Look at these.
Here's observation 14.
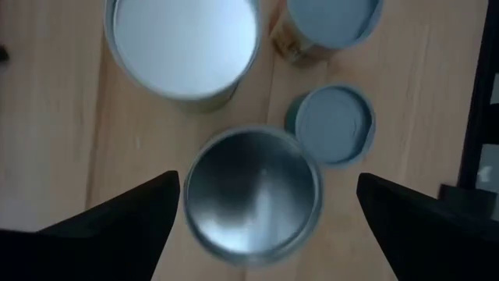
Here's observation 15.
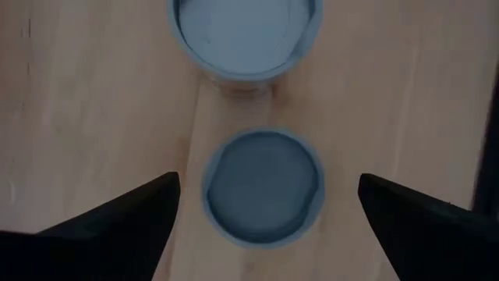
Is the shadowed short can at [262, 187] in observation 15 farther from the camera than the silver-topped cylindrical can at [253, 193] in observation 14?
yes
